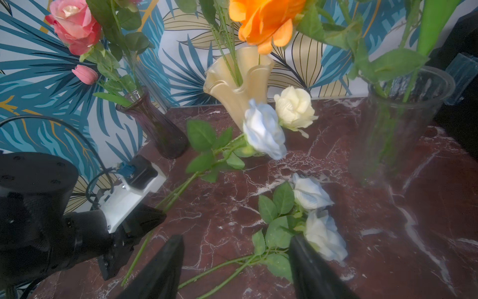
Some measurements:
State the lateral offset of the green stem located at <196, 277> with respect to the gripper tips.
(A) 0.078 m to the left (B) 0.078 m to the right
(A) 0.078 m to the left
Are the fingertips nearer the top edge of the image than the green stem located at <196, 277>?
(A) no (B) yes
(B) yes
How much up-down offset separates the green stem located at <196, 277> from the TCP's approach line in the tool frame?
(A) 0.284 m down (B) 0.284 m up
(A) 0.284 m down
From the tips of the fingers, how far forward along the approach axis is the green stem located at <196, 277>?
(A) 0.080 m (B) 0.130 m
(B) 0.130 m
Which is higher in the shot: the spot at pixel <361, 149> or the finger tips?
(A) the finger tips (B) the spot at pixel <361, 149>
(B) the spot at pixel <361, 149>
